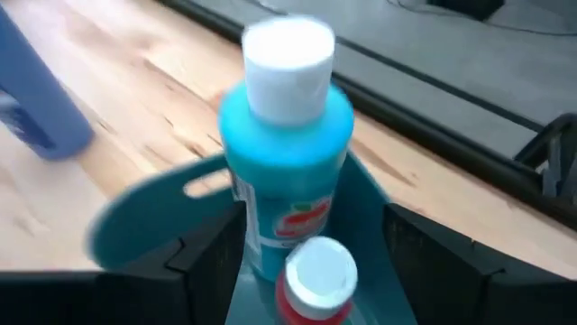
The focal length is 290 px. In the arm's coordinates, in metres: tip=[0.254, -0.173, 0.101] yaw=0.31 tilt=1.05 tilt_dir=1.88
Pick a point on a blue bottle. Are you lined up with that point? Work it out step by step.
Blue bottle: pixel (287, 117)
Going straight down, the gripper lands at: (316, 213)
Offset right in the image ≈ -0.011 m
Offset up in the image ≈ 0.012 m
Image right, in the arm's axes = (cos(yaw), sin(yaw)) = (cos(0.31), sin(0.31)) = (0.952, 0.305)
Image up, in the arm's axes = (-sin(yaw), cos(yaw)) = (-0.305, 0.952)
Move = offset right × image right + offset up × image up = -0.011 × (0.952, 0.305) + 0.012 × (-0.305, 0.952) = (-0.014, 0.008) m
New position = tip + move = (0.254, -0.173) + (-0.014, 0.008) = (0.240, -0.165) m
Length of the move = √((-0.014)² + 0.008²) = 0.016 m
Lined up (within 0.02 m)? 0.016 < 0.02, so yes
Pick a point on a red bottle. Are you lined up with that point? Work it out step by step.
Red bottle: pixel (317, 278)
Going straight down, the gripper lands at: (316, 213)
Offset right in the image ≈ 0.001 m
Offset up in the image ≈ -0.020 m
Image right, in the arm's axes = (cos(yaw), sin(yaw)) = (cos(0.31), sin(0.31)) = (0.952, 0.305)
Image up, in the arm's axes = (-sin(yaw), cos(yaw)) = (-0.305, 0.952)
Move = offset right × image right + offset up × image up = 0.001 × (0.952, 0.305) + (-0.020) × (-0.305, 0.952) = (0.007, -0.019) m
New position = tip + move = (0.254, -0.173) + (0.007, -0.019) = (0.261, -0.192) m
Length of the move = √(0.007² + (-0.019)²) = 0.02025 m
Lined up (within 0.02 m)? 0.02025 ≥ 0.02, so no
